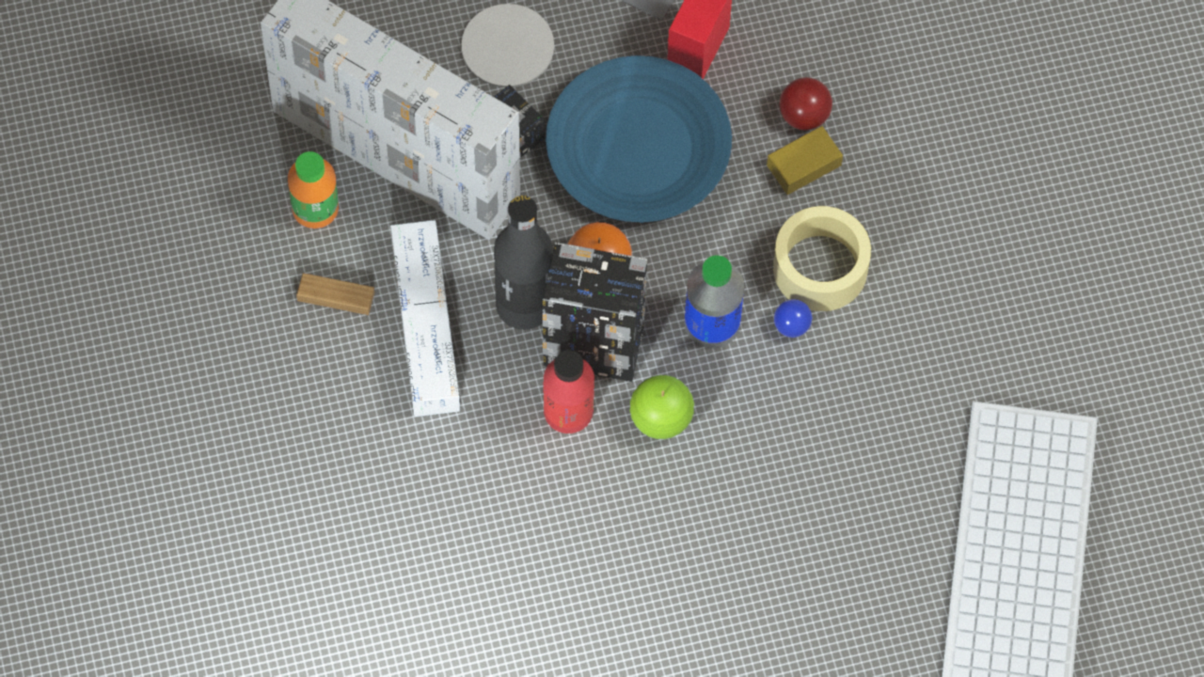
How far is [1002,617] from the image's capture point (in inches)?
157.73

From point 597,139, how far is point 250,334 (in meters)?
0.429

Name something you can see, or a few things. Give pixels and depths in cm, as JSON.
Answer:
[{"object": "ball", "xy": [793, 318], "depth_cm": 411.3}, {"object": "box", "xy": [424, 318], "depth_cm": 410.6}]

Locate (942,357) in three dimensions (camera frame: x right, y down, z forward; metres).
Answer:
(0.357, 0.020, 4.139)

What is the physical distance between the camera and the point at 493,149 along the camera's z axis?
13.168 ft

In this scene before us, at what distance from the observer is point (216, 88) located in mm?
4256

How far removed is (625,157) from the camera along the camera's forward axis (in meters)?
4.224

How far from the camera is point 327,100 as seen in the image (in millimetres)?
4128

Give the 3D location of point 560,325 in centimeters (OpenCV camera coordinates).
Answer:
(-4.3, -1.3, 402.5)

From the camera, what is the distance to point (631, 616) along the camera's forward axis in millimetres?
4019

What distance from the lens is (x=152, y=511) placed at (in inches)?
159.82

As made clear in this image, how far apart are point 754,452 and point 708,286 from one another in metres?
0.187

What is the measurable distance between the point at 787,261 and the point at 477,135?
364mm

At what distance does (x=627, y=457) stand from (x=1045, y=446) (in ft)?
1.416

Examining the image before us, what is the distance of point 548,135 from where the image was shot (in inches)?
165.76
